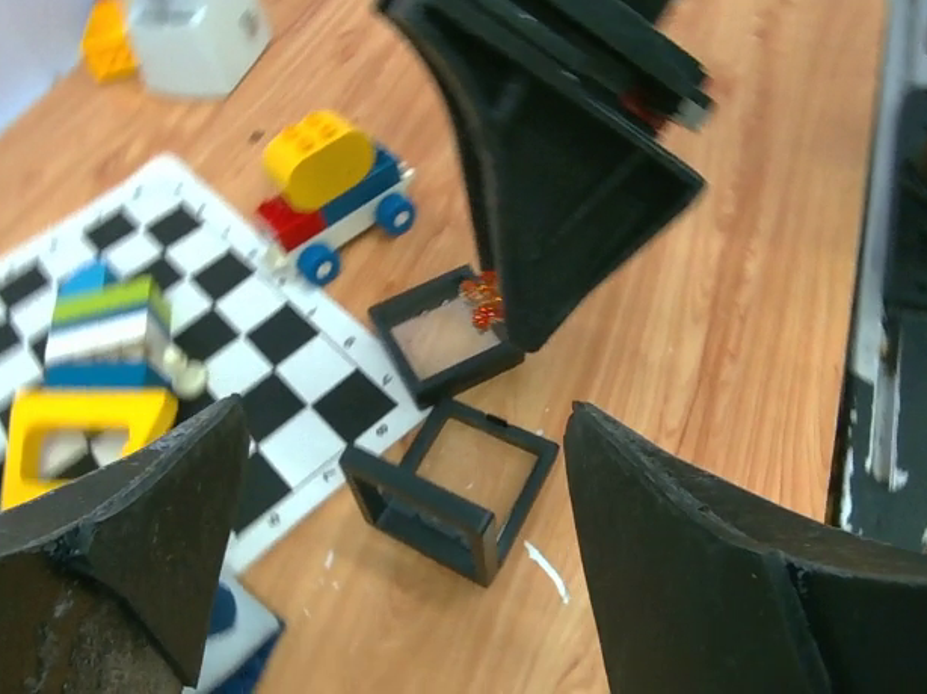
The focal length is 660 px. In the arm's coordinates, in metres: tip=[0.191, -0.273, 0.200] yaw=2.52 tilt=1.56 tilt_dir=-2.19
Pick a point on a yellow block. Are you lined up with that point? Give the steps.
Yellow block: pixel (317, 159)
Where the gripper would land if lowered straight down: (478, 628)
Error right in the picture ≈ -0.072 m
Error up in the picture ≈ 0.240 m
Picture right, in the arm's axes = (cos(yaw), sin(yaw)) = (cos(2.52), sin(2.52)) = (-0.813, 0.582)
Picture up, in the arm's axes = (-sin(yaw), cos(yaw)) = (-0.582, -0.813)
Move = error right × picture right + error up × picture up = -0.072 × (-0.813, 0.582) + 0.240 × (-0.582, -0.813) = (-0.081, -0.237) m
Goal = tip + move = (0.191, -0.273) + (-0.081, -0.237) = (0.110, -0.510) m
Length of the move = √((-0.081)² + (-0.237)²) = 0.250 m
Lined up (within 0.02 m)? 0.250 ≥ 0.02, so no
